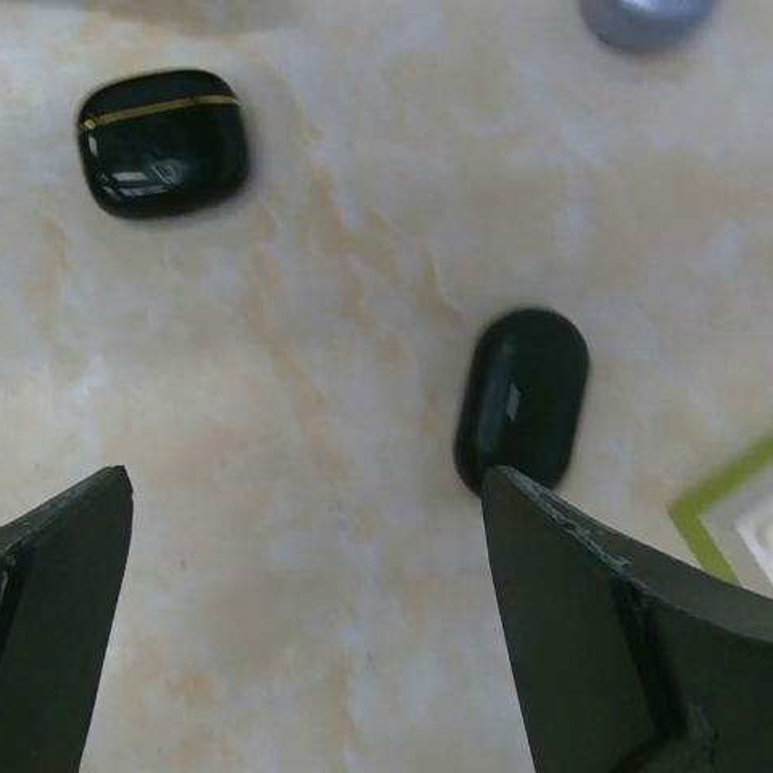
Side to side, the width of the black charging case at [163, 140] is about 51 millimeters.
